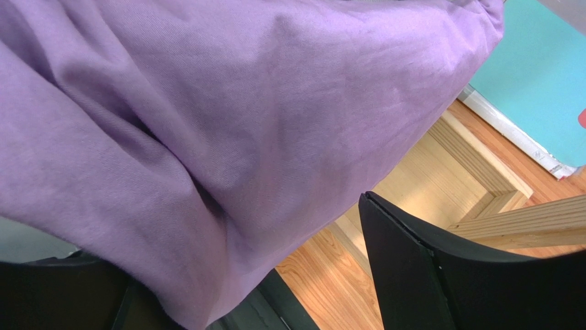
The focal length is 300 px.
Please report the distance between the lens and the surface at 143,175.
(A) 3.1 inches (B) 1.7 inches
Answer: A
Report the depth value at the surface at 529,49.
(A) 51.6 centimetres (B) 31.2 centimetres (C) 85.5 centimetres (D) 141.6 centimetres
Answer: A
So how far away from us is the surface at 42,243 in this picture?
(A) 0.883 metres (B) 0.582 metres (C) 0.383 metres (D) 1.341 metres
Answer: C
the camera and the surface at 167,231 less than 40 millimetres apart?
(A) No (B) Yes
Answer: A
